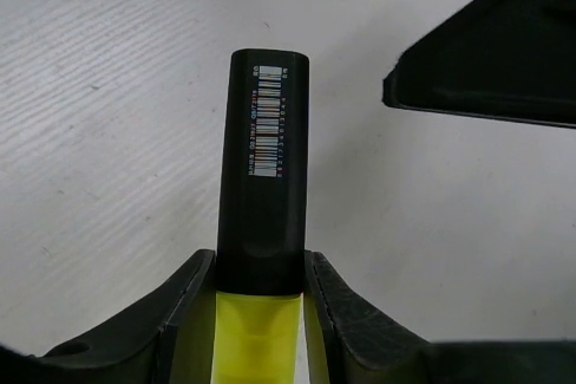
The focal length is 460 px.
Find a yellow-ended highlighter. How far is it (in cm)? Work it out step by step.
Location: (263, 190)
Opposite edges: (218, 220), (303, 223)
Size in the image = √((303 - 218)² + (223 - 220)²) = 85 px
Actual size ≈ 2.5 cm
Depth = focal length × actual size / size in the image = 460 × 2.5 / 85 = 13.5 cm
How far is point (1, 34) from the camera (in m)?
0.190
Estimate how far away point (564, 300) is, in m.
0.362
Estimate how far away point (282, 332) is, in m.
0.134
